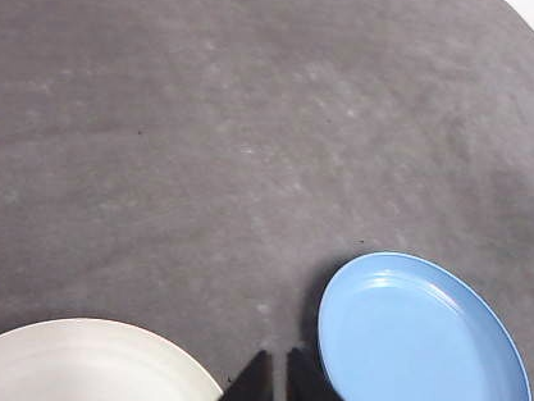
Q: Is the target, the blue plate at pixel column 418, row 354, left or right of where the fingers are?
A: right
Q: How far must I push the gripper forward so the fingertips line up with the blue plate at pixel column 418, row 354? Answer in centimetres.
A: 31.7cm
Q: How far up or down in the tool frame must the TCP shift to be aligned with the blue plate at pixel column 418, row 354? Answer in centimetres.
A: 20.1cm down
